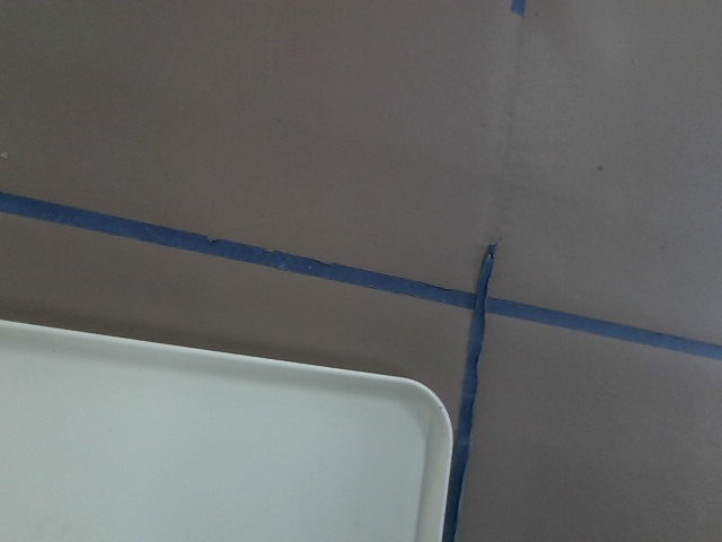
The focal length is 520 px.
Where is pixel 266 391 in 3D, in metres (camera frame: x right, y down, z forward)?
(-0.051, 0.063, 0.284)

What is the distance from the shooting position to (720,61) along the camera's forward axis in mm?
414

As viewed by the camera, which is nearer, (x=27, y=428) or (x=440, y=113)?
(x=27, y=428)

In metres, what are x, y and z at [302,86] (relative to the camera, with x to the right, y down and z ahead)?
(-0.035, -0.113, 0.316)

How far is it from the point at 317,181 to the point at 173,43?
0.369ft

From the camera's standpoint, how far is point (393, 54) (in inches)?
13.23

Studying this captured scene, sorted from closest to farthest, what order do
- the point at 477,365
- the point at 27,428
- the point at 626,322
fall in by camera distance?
the point at 27,428 < the point at 477,365 < the point at 626,322

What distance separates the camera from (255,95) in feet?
1.010

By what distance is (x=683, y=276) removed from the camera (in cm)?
37.4

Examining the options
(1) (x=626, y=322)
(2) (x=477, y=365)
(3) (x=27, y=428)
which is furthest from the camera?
(1) (x=626, y=322)

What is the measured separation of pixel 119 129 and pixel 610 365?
1.094ft

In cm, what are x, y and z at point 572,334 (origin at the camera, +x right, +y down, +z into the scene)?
(13.8, 4.0, 34.3)

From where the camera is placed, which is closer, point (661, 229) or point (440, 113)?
point (440, 113)

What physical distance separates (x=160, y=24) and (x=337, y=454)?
0.861ft

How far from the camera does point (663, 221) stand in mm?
376

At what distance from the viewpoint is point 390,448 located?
0.974 feet

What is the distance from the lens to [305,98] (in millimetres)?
316

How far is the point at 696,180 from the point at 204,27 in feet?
1.177

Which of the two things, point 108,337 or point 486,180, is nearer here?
point 108,337

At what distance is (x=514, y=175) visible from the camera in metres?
0.348

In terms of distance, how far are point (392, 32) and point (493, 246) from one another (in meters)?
0.153

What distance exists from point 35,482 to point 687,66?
1.666 feet

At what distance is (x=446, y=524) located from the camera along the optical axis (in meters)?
0.302
